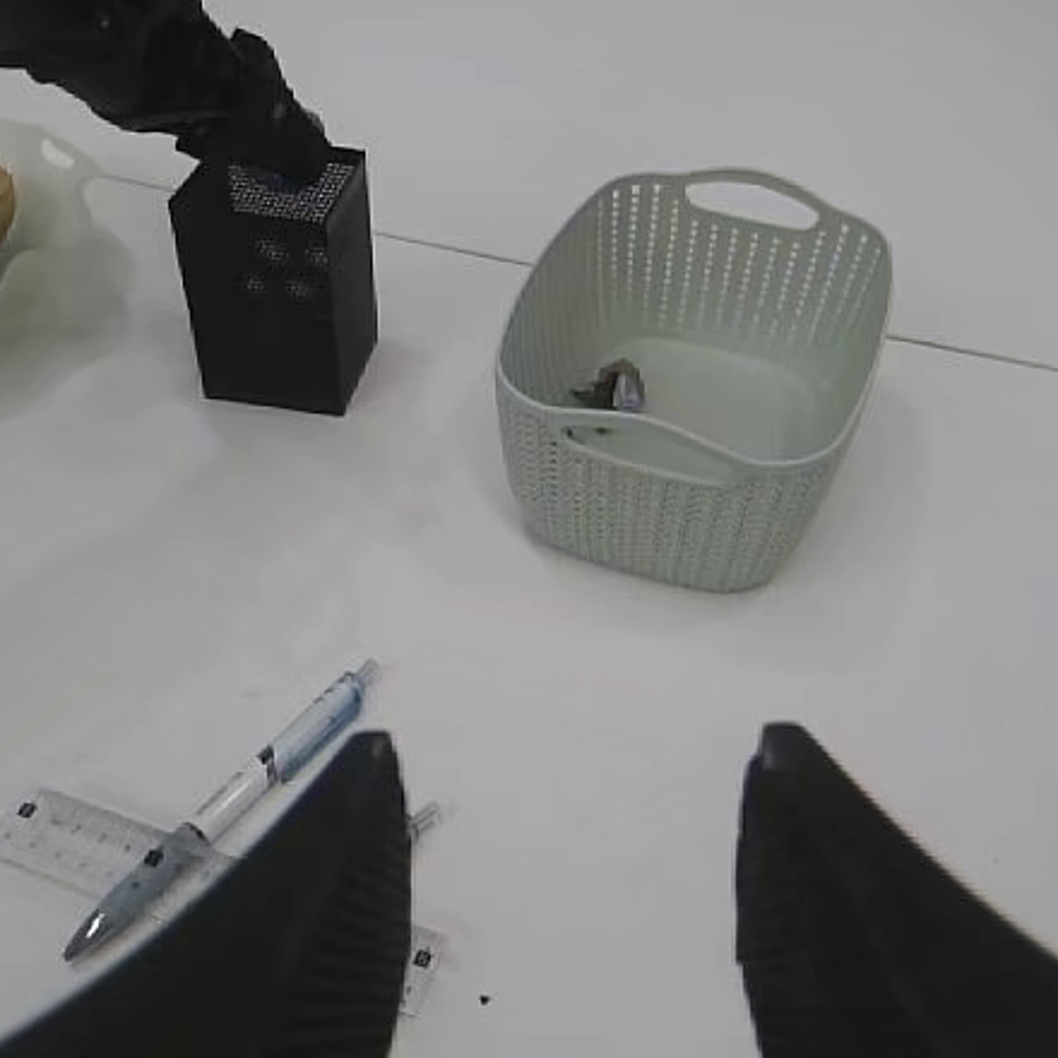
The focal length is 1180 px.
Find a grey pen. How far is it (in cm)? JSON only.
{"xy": [282, 758], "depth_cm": 44.0}
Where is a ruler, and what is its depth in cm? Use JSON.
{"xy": [75, 842], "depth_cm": 40.9}
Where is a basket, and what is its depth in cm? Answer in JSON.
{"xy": [749, 321], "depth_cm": 63.6}
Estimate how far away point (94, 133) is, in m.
0.783
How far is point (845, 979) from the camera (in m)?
0.084
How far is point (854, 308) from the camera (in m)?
0.592
